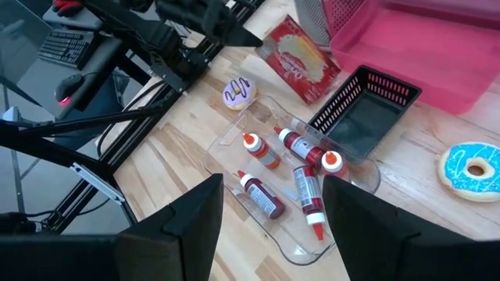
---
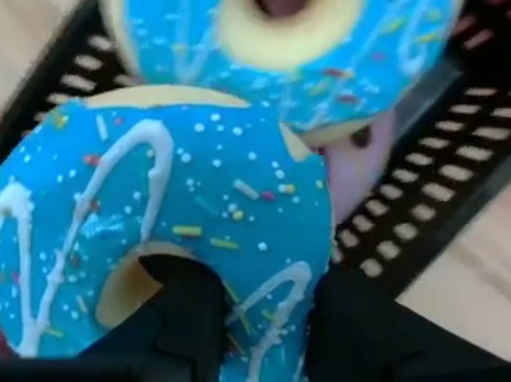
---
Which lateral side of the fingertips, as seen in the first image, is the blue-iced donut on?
Right.

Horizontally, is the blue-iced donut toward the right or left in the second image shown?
Left.

